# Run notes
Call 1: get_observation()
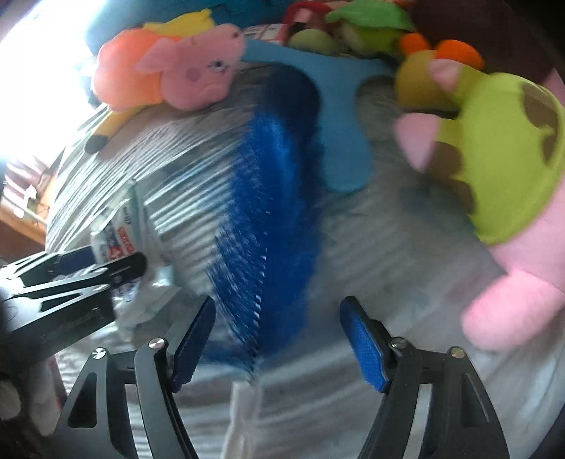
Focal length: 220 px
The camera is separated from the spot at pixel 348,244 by 13 cm.
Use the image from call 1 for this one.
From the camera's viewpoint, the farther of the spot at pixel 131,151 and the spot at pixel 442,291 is the spot at pixel 131,151.
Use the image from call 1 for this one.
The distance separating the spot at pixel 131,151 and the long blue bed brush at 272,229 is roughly 24 cm.
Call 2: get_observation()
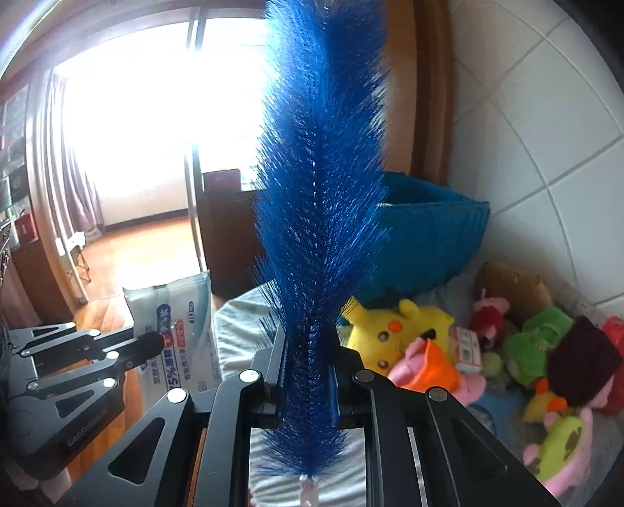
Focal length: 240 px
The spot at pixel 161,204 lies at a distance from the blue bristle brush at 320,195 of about 399 cm.
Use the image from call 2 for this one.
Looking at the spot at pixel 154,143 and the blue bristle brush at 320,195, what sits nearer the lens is the blue bristle brush at 320,195.
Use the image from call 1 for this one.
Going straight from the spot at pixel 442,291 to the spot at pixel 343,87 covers 20 cm.
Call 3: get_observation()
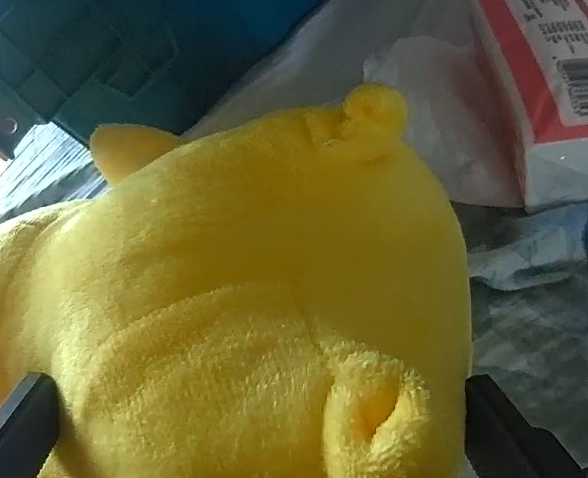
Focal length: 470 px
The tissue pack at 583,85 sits 15 cm from the camera.
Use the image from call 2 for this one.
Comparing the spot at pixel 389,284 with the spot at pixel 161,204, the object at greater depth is the spot at pixel 161,204.
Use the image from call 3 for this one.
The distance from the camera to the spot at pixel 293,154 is 12 cm.
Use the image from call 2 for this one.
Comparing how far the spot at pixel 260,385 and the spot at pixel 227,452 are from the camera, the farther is the spot at pixel 260,385.
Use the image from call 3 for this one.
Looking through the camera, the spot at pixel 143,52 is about 23 cm away.
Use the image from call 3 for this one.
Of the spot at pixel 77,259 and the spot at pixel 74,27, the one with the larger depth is the spot at pixel 74,27.
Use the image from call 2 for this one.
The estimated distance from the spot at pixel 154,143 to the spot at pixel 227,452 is 380 cm.
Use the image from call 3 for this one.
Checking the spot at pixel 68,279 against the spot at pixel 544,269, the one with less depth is the spot at pixel 68,279.
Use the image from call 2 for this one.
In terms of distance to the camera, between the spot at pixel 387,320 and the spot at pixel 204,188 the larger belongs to the spot at pixel 204,188.
